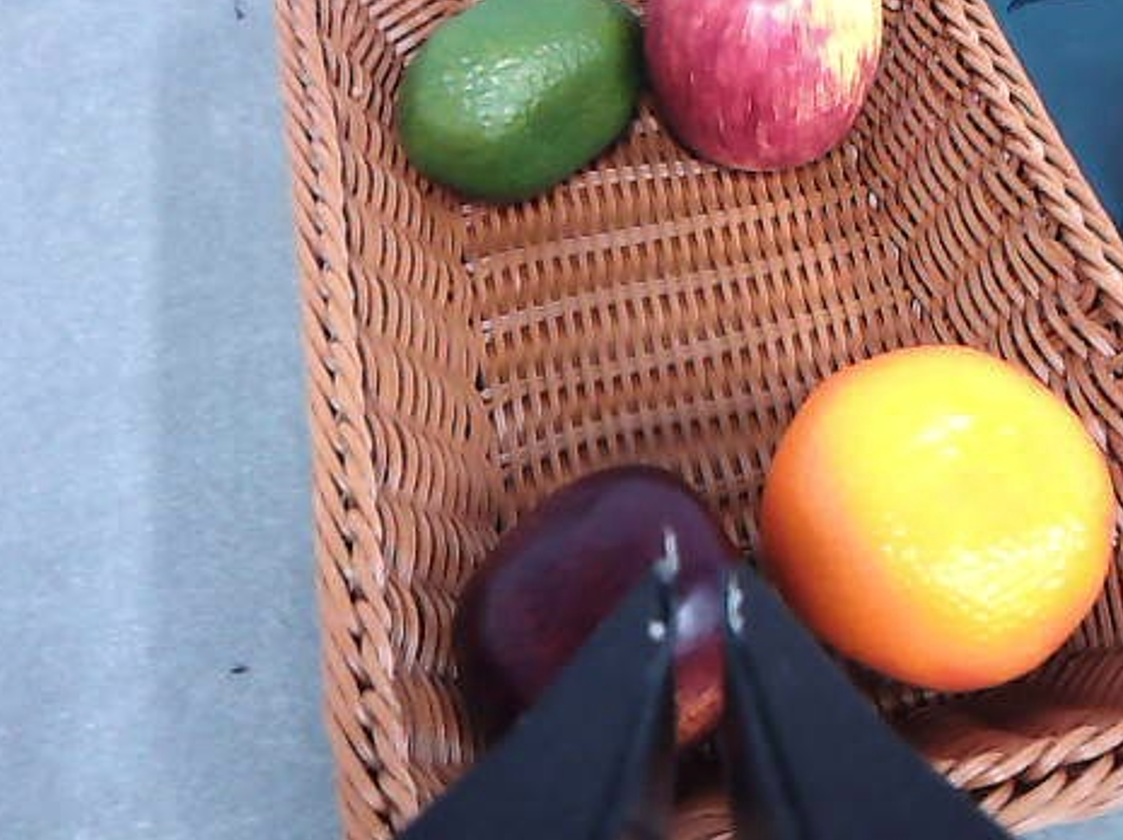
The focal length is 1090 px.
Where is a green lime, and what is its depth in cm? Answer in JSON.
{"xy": [520, 85], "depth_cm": 30.7}
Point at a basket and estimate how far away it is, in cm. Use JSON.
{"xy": [638, 315], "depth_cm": 32.2}
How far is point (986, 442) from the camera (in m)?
0.232
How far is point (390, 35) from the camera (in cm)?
35.2
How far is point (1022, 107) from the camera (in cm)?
30.0
